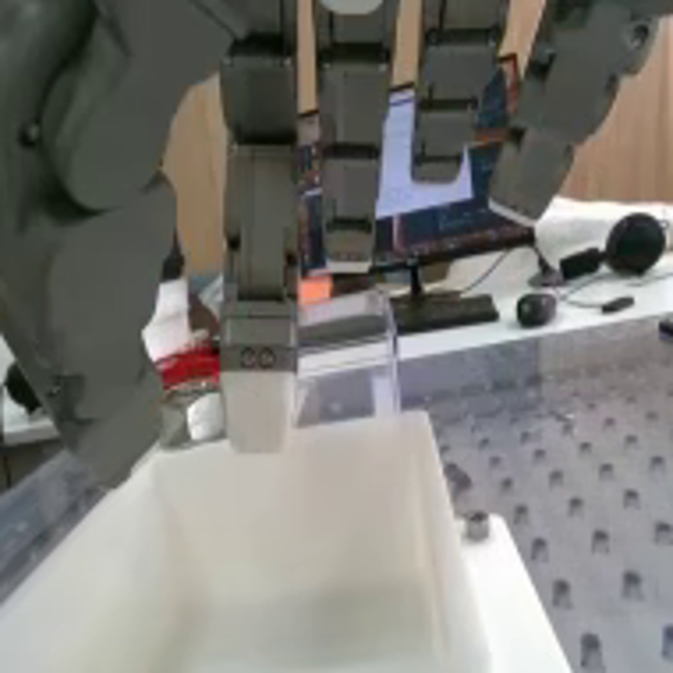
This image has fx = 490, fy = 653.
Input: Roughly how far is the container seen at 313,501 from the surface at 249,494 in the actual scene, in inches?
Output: 1.0 in.
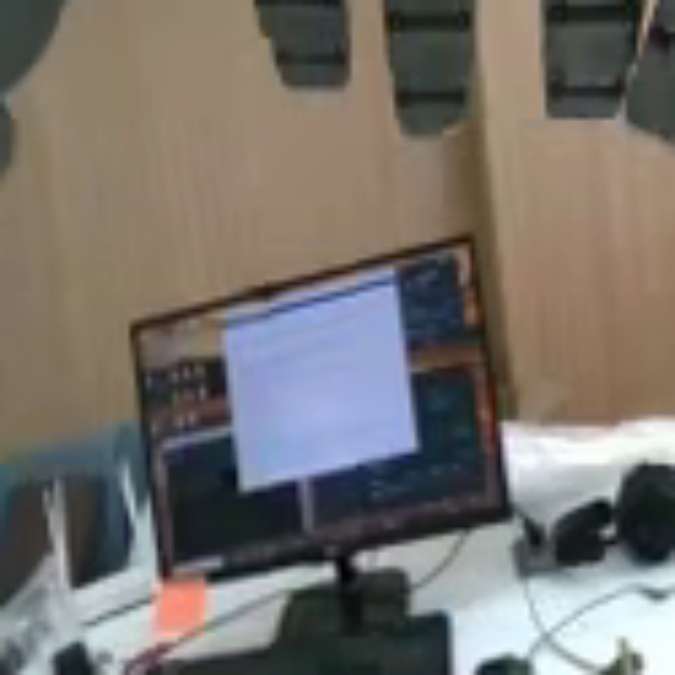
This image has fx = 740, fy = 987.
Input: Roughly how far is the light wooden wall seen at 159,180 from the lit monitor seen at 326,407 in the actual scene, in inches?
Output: 68.3 in.
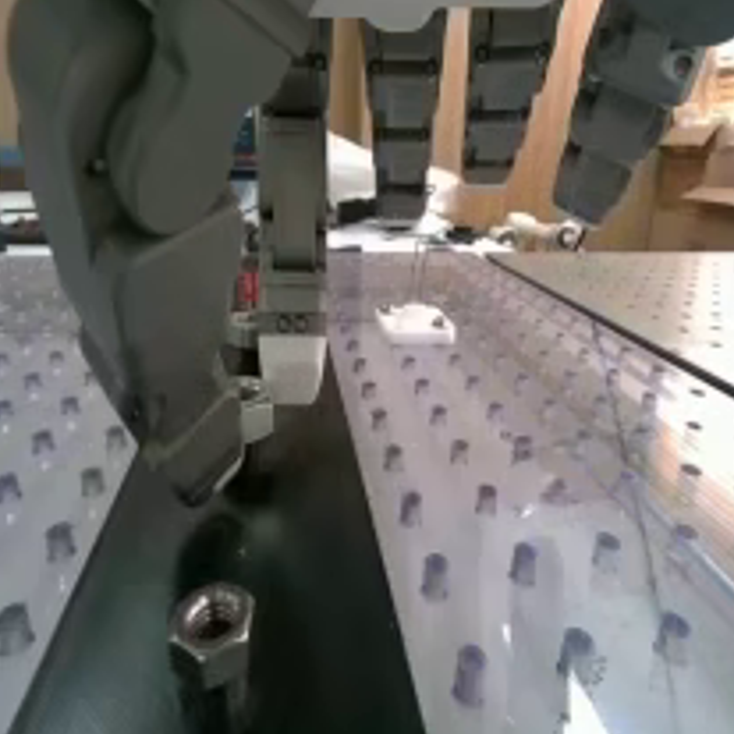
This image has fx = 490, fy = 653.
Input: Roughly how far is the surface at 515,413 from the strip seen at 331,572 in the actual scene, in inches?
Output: 4.5 in.
